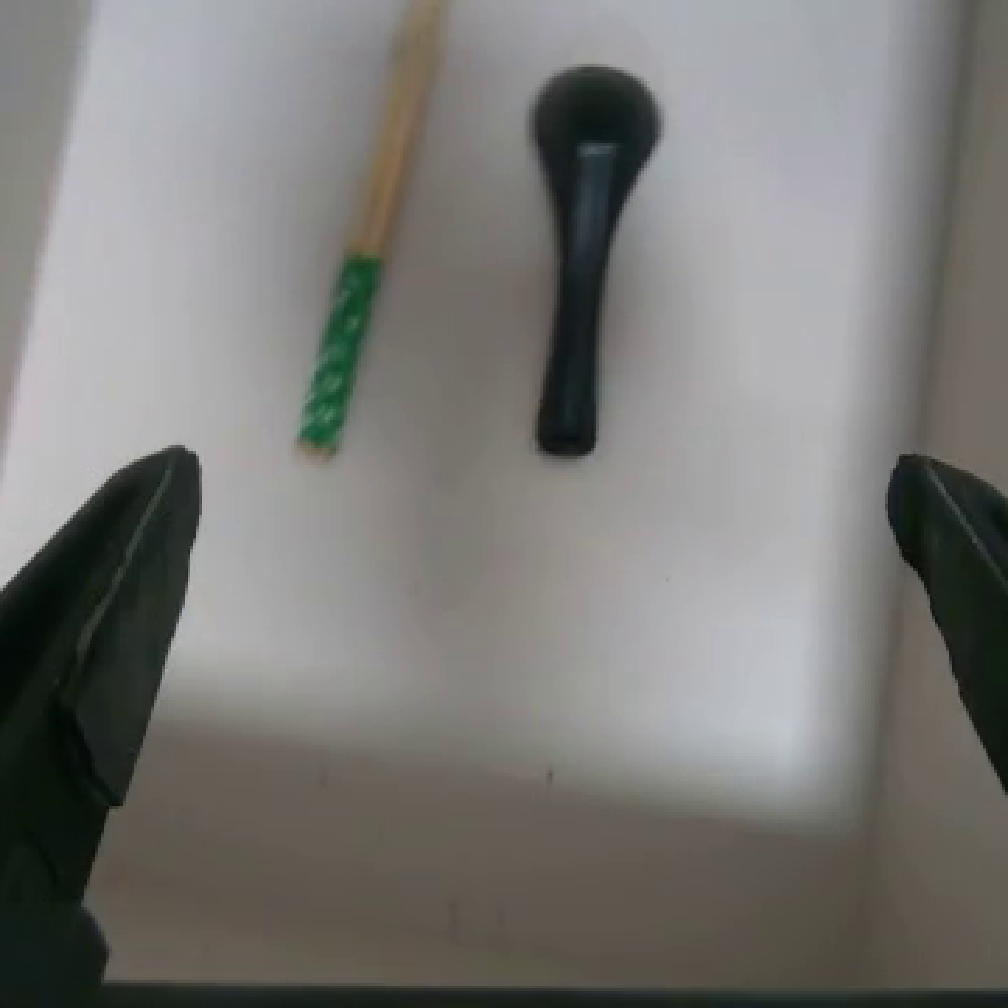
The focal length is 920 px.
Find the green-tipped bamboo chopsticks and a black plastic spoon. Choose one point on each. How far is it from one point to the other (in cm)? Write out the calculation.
Green-tipped bamboo chopsticks: pixel (362, 253), depth ≈ 33.6 cm
Black plastic spoon: pixel (569, 281), depth ≈ 33.3 cm
Difference across the image ≈ 7.6 cm
Depth difference = 33.6 - 33.3 = 0.3 cm
Distance = √(difference across the image² + depth difference²) = √(7.6² + 0.3²) = 7.6 cm
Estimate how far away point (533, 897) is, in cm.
32.6
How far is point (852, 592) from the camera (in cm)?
33.3
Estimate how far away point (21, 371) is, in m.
0.334
